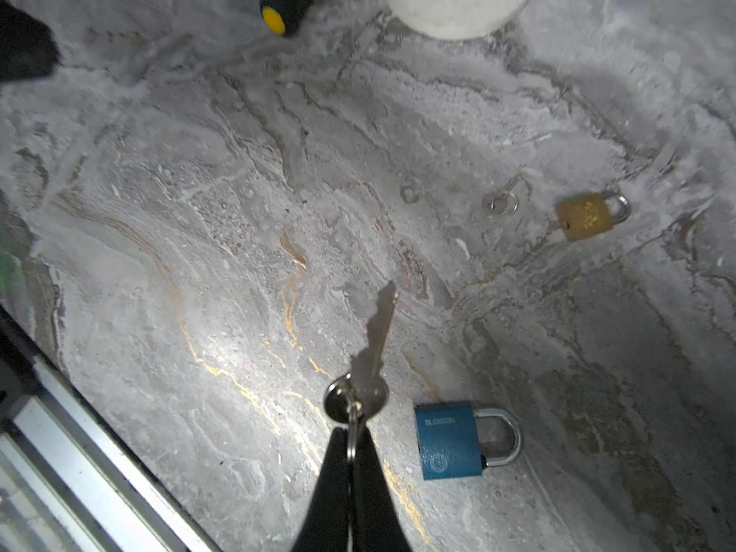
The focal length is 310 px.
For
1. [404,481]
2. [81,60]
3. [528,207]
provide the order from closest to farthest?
1. [404,481]
2. [528,207]
3. [81,60]

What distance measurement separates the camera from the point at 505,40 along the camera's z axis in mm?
234

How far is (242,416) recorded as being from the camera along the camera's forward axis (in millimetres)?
203

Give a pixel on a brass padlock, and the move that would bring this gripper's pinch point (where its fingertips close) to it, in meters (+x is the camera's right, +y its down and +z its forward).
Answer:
[585, 216], offset (0.146, -0.084, 0.110)

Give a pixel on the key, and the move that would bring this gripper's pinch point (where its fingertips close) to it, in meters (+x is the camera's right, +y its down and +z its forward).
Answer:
(378, 335), offset (0.013, -0.011, 0.113)

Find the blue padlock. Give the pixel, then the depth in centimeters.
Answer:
[450, 439], 18.7 centimeters

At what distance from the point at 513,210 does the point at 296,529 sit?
0.240m

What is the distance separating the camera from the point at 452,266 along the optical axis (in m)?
0.214

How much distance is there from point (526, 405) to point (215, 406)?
0.663 feet

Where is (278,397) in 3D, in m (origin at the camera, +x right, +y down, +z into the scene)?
(-0.060, 0.075, 0.205)

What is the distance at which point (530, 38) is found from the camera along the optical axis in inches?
9.20

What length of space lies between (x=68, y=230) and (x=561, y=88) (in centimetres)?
38.1

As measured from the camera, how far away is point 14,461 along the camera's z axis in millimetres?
198

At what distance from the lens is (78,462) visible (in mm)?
199

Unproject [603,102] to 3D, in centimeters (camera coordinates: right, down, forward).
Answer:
(16.6, -11.5, 22.6)

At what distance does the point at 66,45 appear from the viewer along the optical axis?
24.4 centimetres

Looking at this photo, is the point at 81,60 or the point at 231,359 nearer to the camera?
the point at 231,359

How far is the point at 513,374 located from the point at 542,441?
1.58 inches

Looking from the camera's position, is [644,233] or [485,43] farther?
[485,43]

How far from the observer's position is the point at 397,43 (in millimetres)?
236
